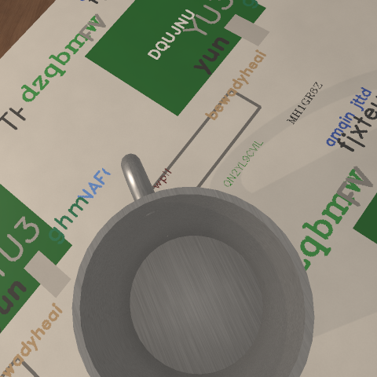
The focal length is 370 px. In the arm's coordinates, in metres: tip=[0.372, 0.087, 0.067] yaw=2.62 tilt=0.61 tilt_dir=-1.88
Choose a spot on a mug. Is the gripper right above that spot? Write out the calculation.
Mug: at (190, 289)
Spot straight below the gripper: (200, 315)
Offset right in the picture ≈ -0.005 m
Offset up in the picture ≈ 0.015 m
Picture right, in the arm's axes = (cos(yaw), sin(yaw)) = (cos(2.62), sin(2.62)) = (-0.867, 0.498)
Picture up, in the arm's axes = (-sin(yaw), cos(yaw)) = (-0.498, -0.867)
Move = offset right · picture right + offset up · picture up = -0.005 · (-0.867, 0.498) + 0.015 · (-0.498, -0.867) = (-0.003, -0.015) m
Target = tip + move = (0.372, 0.087) + (-0.003, -0.015) = (0.369, 0.072) m
Length of the move = √((-0.003)² + (-0.015)²) = 0.015 m
Lined up (within 0.02 m)? 0.015 < 0.02, so yes
